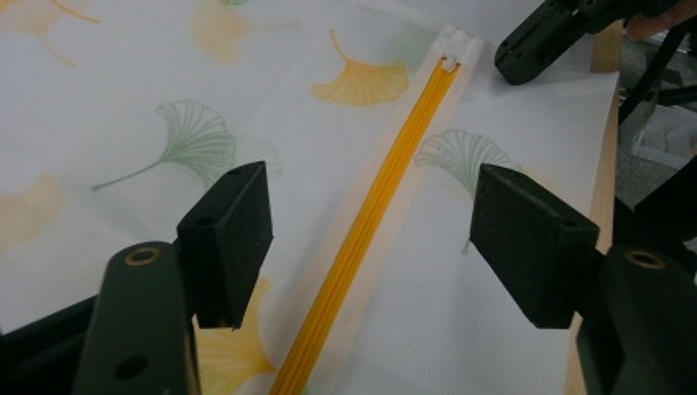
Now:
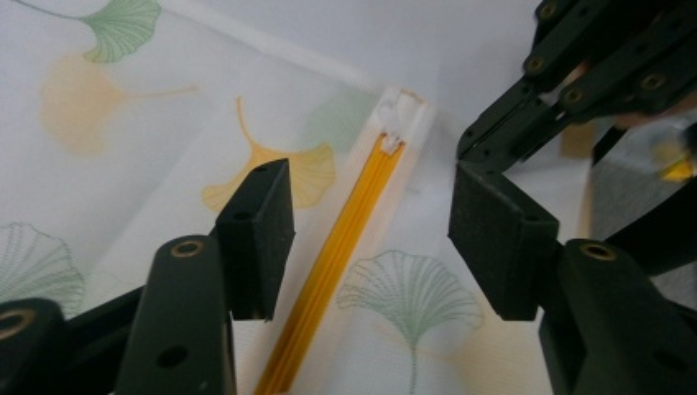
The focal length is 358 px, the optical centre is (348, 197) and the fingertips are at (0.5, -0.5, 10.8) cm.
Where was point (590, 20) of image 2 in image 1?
out of view
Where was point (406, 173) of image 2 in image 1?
[463, 85]
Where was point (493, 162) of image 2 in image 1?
[523, 65]
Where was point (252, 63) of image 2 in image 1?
[339, 8]
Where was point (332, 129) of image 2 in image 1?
[405, 52]
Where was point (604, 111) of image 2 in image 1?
[616, 15]
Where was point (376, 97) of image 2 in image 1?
[437, 33]
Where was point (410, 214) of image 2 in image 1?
[466, 111]
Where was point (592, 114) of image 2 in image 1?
[606, 19]
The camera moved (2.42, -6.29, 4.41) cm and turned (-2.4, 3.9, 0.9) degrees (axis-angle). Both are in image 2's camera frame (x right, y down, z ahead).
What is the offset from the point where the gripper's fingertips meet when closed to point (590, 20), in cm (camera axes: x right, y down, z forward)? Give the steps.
Match in image 1: out of view, so can't triangulate
Estimated depth ~ 13.1 cm
Right of the camera ~ 9.0 cm
Down from the camera ~ -6.6 cm
From the fingertips = (right, down, depth) - fingertips = (9.0, -6.6, 13.1) - (0.5, -0.5, 10.8) = (8.5, -6.1, 2.3) cm
Between the fingers? no
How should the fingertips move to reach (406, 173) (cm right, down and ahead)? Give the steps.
Match in image 1: (463, 85)
Lens distortion: small
With the camera's turn undone = (463, 85) rotated by (2.4, -3.9, -0.9) degrees = (436, 69)
Shift in y = 69 - 173 = -104 px
Pixels from centre = 69 - 197 = -128 px
Depth = (focal length * move down - pixels from centre * move ahead) / shift = (358 * (-6.29) - (-128) * 4.41) / (-104) = (-2251.82 - (-564.48)) / (-104) = -1687.34 / (-104) = 16.2 cm
Right of the camera = (x - centre x) * depth / focal length = (406 - 348) * 16.2 / 358 = 2.6 cm
Down from the camera = (y - centre y) * depth / focal length = (173 - 197) * 16.2 / 358 = -1.1 cm
From the fingertips = (right, down, depth) - fingertips = (2.6, -1.1, 16.2) - (0.5, -0.5, 10.8) = (2.1, -0.6, 5.4) cm
Between the fingers? no
